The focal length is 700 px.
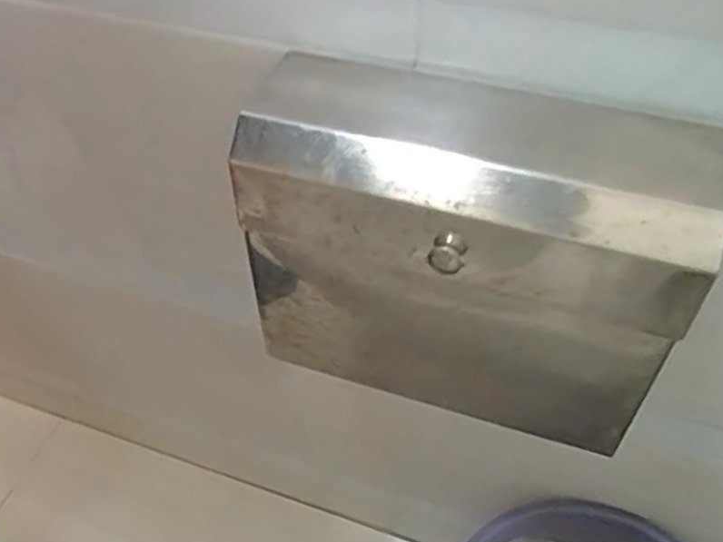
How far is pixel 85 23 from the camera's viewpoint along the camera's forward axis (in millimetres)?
452

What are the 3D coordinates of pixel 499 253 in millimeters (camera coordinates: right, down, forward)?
(68, -8, 344)

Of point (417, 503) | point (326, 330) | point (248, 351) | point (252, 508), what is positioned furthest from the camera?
point (252, 508)

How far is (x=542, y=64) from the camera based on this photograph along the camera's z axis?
0.359 m

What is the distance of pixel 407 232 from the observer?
0.357 metres

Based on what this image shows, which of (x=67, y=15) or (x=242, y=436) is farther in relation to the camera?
(x=242, y=436)

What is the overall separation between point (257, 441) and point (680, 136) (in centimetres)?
59.8

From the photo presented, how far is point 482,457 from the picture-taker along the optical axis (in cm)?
66.5

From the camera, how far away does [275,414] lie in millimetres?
752

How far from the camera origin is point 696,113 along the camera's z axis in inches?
14.57

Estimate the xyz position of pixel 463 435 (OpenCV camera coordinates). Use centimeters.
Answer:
(9.7, 15.6, 65.7)

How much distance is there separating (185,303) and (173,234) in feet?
0.325

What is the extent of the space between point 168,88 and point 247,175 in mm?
132

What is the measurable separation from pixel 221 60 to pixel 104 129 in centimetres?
14.8

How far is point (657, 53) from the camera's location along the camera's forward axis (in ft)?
1.108

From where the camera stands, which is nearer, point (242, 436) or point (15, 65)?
point (15, 65)

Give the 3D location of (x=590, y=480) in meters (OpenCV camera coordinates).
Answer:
(0.206, 0.189, 0.626)

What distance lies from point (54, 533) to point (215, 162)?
2.022 ft

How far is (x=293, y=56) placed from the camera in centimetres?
39.7

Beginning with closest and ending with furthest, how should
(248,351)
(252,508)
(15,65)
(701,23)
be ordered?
(701,23) < (15,65) < (248,351) < (252,508)

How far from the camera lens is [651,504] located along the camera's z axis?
616 millimetres

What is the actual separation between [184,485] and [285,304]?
587mm

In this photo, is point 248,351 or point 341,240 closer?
point 341,240
